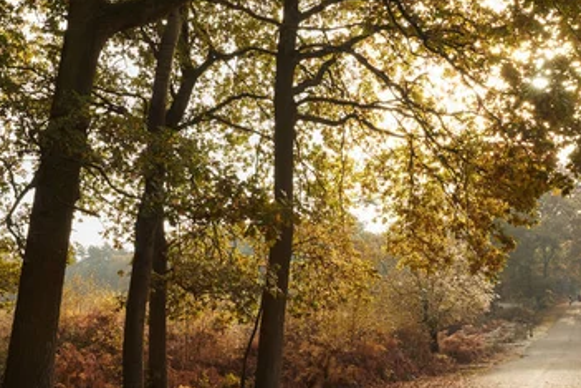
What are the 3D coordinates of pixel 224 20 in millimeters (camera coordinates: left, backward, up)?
(1707, -14992, 4352)

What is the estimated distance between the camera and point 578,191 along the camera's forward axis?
6536cm

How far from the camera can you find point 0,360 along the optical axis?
17379 millimetres

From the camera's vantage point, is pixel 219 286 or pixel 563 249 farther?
pixel 563 249

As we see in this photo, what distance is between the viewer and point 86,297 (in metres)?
23.0

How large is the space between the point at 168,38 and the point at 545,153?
668 centimetres

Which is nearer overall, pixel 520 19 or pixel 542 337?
pixel 520 19

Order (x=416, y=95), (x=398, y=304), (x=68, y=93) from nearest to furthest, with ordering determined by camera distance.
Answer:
1. (x=68, y=93)
2. (x=416, y=95)
3. (x=398, y=304)

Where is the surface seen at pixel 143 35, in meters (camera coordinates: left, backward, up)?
(3.05, -12.01, 3.24)

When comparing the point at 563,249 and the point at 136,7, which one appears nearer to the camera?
the point at 136,7

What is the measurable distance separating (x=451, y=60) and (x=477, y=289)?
23.2 meters

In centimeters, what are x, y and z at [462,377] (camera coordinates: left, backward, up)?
(-684, -2356, -735)

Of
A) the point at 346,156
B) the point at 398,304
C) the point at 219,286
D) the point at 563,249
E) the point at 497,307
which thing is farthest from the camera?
the point at 563,249

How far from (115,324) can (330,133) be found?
34.8ft

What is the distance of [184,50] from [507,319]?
162 ft

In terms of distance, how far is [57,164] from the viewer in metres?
7.38

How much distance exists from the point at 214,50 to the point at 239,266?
5.23 m

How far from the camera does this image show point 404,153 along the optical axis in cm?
1491

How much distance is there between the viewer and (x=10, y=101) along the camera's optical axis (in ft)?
24.1

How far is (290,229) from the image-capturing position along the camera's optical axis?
1359cm

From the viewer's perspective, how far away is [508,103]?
8725mm

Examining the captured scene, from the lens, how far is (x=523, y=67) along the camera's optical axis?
28.3 feet

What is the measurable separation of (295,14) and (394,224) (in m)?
5.61
